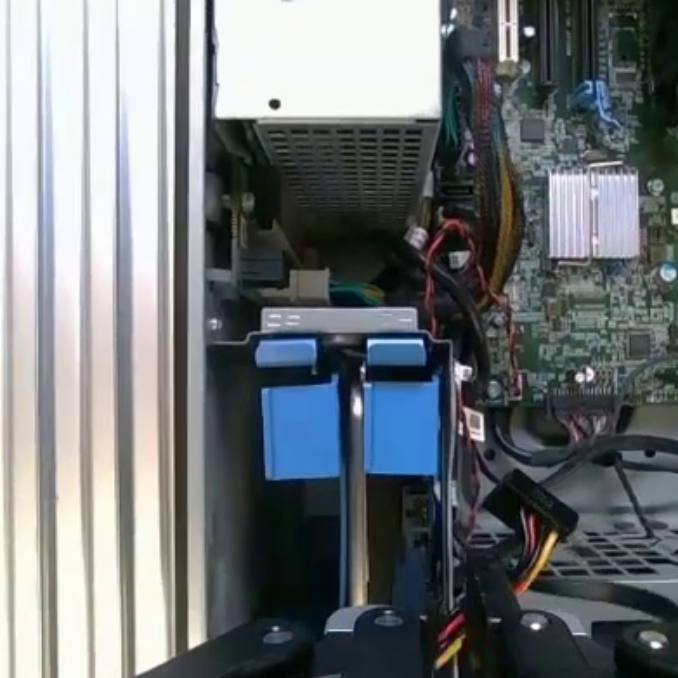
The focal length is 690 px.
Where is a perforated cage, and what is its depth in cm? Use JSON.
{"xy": [344, 170], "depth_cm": 23.4}
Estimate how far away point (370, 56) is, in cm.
18.7
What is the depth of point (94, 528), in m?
0.34
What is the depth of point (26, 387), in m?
0.34
